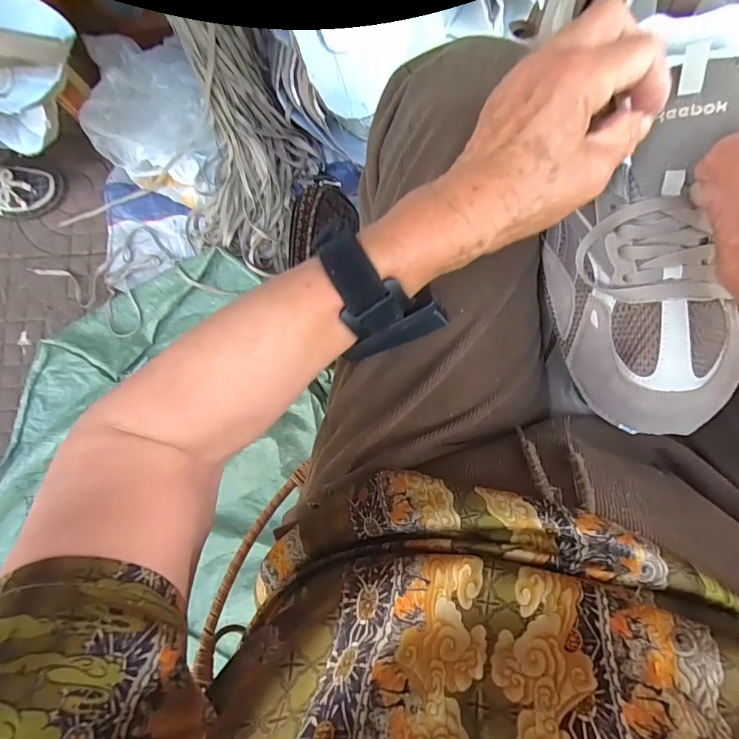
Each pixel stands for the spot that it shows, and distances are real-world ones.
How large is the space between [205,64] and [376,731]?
0.751 meters

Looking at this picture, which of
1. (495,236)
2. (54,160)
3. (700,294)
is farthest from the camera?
(54,160)

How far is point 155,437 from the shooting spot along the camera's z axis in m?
0.209

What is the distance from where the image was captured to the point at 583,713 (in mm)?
147

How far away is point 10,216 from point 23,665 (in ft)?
3.240

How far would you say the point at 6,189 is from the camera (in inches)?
31.59

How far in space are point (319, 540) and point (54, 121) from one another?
2.210ft

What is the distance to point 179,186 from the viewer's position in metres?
0.752

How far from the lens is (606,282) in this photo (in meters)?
0.278

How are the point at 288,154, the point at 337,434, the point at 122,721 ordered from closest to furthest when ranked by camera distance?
1. the point at 122,721
2. the point at 337,434
3. the point at 288,154

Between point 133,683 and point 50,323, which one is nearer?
point 133,683

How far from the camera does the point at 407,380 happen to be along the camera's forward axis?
0.304m

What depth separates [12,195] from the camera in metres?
0.809

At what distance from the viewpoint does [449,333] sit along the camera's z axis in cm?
29.3

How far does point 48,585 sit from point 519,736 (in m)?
0.171

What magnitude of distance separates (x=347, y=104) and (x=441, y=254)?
1.450ft

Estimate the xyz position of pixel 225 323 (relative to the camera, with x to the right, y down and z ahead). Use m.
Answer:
(-0.074, -0.023, 0.222)

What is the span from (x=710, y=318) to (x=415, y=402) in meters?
0.184

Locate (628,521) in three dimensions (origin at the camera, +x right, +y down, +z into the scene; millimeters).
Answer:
(137, 80, 230)

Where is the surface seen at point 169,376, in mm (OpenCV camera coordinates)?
(-101, 3, 219)

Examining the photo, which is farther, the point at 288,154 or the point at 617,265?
the point at 288,154

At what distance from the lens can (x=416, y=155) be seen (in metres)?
0.304
